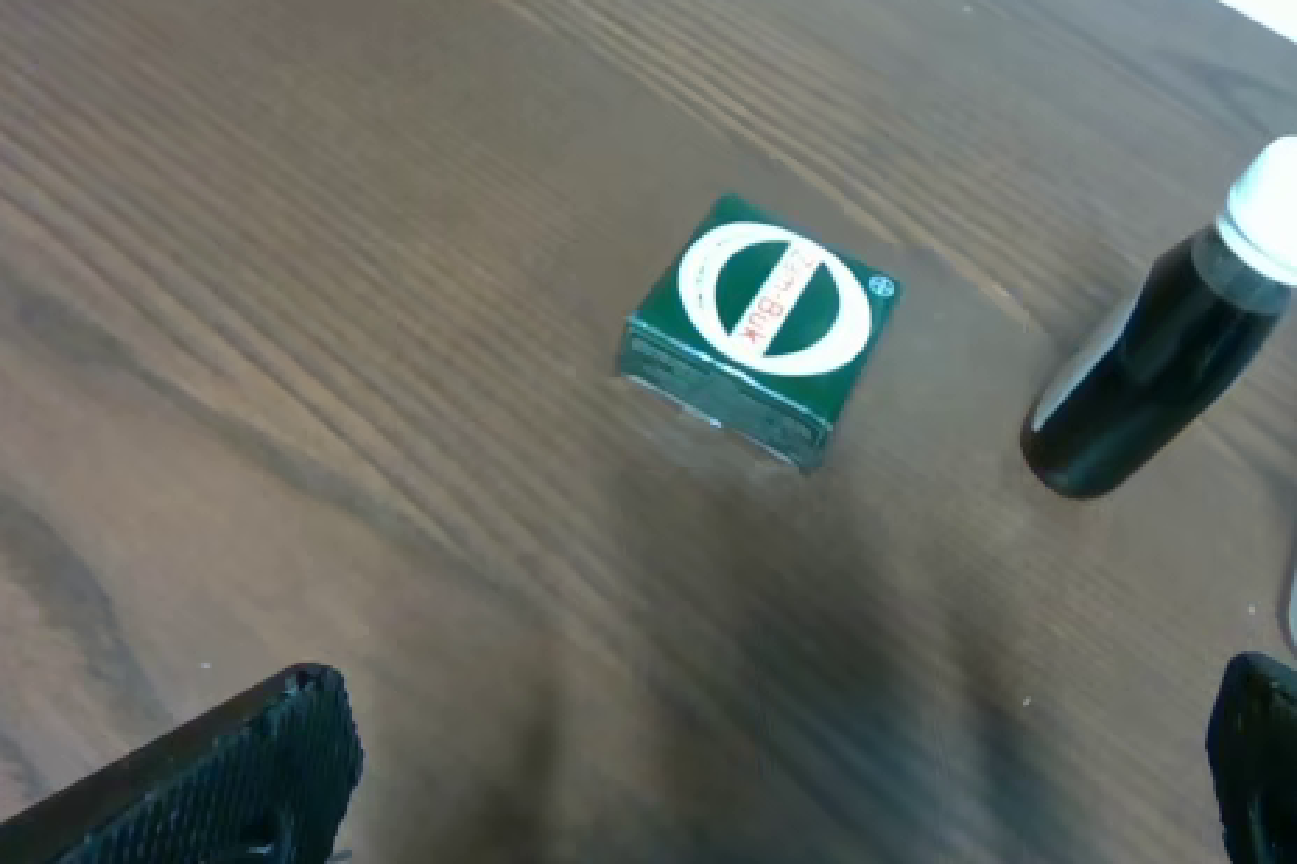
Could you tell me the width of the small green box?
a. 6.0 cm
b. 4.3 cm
a
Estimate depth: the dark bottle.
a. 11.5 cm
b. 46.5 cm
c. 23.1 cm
c
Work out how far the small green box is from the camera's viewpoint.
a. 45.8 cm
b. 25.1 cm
b
